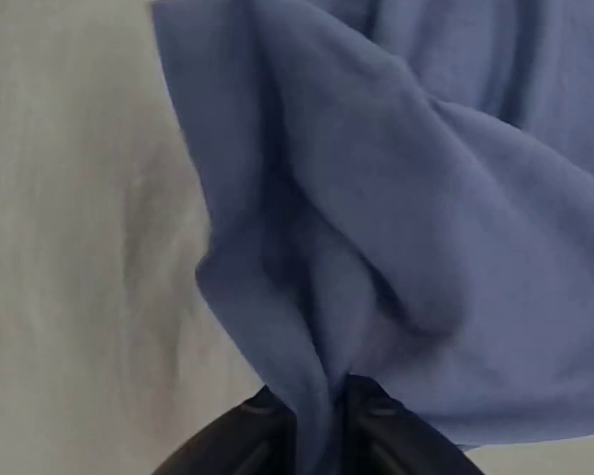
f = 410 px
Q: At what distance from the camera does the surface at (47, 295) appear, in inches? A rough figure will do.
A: 5 in, roughly.
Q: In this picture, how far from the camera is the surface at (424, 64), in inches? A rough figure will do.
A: That's 5 in.
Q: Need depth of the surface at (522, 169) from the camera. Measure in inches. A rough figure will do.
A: About 5 in.
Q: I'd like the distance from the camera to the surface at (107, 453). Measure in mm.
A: It's about 118 mm away.
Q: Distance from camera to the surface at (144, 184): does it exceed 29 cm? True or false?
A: False
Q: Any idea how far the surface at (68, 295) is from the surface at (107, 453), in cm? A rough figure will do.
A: approx 6 cm
